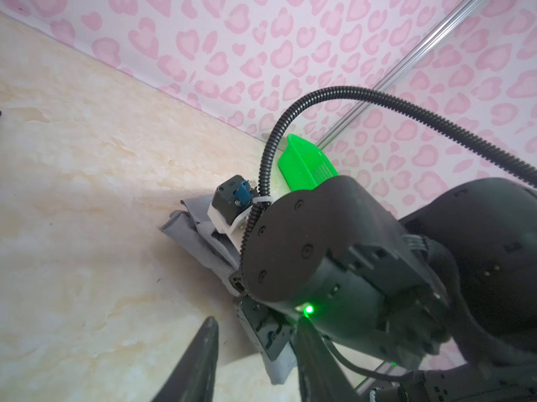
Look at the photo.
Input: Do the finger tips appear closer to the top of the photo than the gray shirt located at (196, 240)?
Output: No.
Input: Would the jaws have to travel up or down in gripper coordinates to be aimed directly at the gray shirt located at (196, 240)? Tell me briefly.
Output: Shift down.
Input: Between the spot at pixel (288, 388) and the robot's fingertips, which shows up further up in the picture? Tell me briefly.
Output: In the picture, the robot's fingertips appear further up.
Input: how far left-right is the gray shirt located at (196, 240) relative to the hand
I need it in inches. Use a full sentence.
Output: Laterally, the gray shirt located at (196, 240) lies away from the gripper tips by 3.1 in to the left.
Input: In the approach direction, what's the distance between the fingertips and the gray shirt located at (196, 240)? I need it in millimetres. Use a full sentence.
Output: Counting only the direction the gripper points, the gray shirt located at (196, 240) is ahead of the jaw tips by 195 mm.
